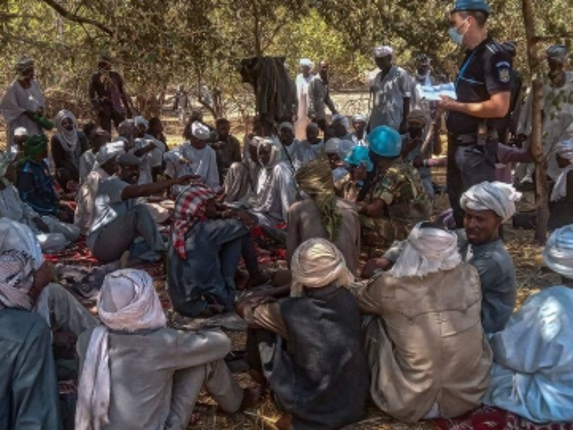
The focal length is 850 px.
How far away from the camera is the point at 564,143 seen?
22.4 feet

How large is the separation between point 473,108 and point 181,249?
2.01 m

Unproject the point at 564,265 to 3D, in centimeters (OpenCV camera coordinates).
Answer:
(119, 22, 365)

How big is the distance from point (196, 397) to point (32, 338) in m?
0.75

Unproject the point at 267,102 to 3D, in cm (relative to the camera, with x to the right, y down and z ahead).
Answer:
(-22, -129, 969)

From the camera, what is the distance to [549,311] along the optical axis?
11.9 feet

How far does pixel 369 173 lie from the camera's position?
6.39 metres

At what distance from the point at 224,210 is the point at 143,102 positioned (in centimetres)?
825

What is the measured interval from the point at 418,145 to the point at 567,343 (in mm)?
5086

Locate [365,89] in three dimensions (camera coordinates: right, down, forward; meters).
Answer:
(2.12, -3.35, 22.69)

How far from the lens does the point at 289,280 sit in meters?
4.78

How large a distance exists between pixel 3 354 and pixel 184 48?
14.1ft

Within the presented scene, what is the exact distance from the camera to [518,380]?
3.77m

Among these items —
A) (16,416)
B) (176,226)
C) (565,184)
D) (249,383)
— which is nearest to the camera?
(16,416)

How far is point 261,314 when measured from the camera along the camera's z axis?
3.84 metres

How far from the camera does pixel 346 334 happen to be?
12.1 ft

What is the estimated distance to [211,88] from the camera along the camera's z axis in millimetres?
12264

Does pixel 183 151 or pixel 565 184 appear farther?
pixel 183 151

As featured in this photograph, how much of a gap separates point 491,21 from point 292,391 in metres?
8.53

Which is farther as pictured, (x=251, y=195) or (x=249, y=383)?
(x=251, y=195)

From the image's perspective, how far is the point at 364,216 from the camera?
239 inches

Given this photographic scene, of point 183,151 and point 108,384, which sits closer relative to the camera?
point 108,384

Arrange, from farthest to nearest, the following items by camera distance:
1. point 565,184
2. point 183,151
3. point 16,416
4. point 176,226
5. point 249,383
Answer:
point 183,151, point 565,184, point 176,226, point 249,383, point 16,416
